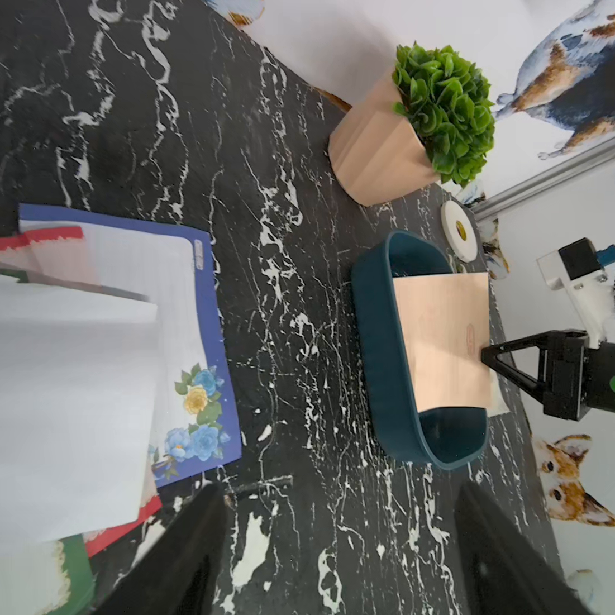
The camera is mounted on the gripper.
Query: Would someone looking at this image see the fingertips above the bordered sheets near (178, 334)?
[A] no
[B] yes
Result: A
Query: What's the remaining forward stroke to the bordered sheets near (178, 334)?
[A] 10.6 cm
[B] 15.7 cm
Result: B
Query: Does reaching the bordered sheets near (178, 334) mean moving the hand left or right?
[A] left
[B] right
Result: A
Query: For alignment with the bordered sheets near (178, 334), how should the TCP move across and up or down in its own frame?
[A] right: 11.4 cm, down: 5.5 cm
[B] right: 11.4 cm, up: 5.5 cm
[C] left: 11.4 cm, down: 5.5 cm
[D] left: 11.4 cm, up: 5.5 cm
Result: C
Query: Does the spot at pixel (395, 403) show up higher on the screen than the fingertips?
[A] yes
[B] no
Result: A
